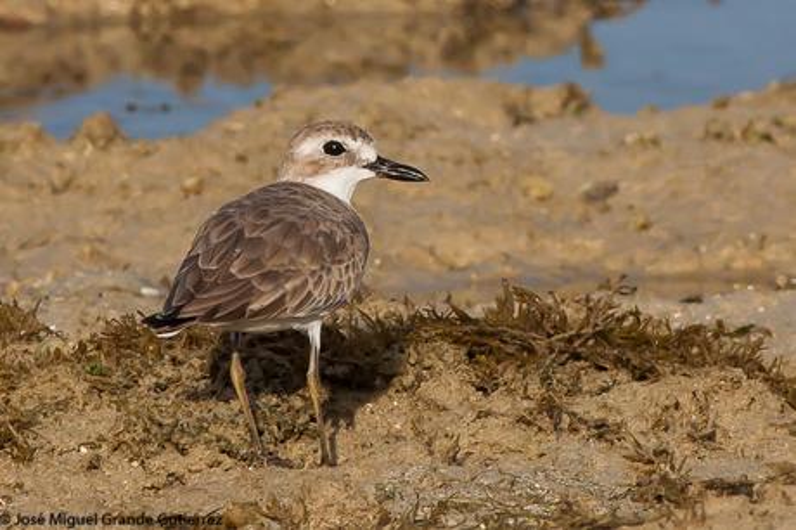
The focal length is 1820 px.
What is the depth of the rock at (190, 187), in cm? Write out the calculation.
Edge pixels: (180, 186), (203, 186)
Real size ≈ 16.1 cm
Size in the image = 203 - 180 = 23 px
Distance from the camera = focal length · real size / size in the image = 1820 · 16.1 / 23 = 1274.0 cm
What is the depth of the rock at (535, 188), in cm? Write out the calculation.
Edge pixels: (521, 188), (553, 188)
Real size ≈ 22.1 cm
Size in the image = 553 - 521 = 32 px
Distance from the camera = focal length · real size / size in the image = 1820 · 22.1 / 32 = 1256.9 cm
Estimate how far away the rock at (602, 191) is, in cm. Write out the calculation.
Edge pixels: (580, 195), (619, 186)
Real size ≈ 28.3 cm
Size in the image = √((619 - 580)² + (195 - 186)²) = 40 px
Distance from the camera = focal length · real size / size in the image = 1820 · 28.3 / 40 = 1287.7 cm
